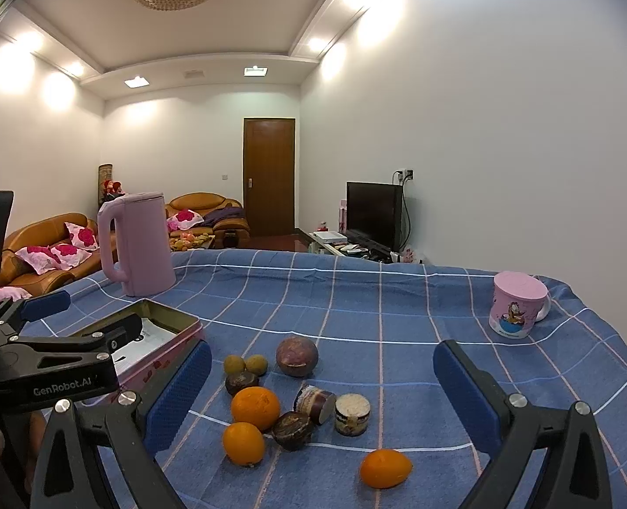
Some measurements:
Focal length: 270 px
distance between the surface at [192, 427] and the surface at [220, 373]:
9.2cm
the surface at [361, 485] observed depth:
15.3cm
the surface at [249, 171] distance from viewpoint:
427.3cm
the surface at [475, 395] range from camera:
6.6cm
